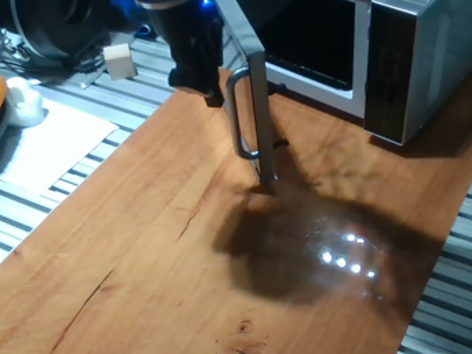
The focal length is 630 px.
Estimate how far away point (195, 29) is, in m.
0.72
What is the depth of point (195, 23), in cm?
71.2
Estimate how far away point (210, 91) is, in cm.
81.3
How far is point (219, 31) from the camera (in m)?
0.80
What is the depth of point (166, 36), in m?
0.72
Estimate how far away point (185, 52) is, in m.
0.74
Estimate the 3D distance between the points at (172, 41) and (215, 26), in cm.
9.6
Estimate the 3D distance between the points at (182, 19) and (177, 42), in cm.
3.2
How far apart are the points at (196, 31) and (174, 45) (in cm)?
3.2
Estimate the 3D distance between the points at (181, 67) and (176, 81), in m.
0.02
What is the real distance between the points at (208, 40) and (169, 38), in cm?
6.1
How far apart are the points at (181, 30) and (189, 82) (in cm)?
6.2
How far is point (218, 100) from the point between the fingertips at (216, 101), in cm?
1.9
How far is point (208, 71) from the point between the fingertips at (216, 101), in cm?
7.0
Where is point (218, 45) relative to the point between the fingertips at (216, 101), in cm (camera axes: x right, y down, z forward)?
0.6, -6.5, -3.8
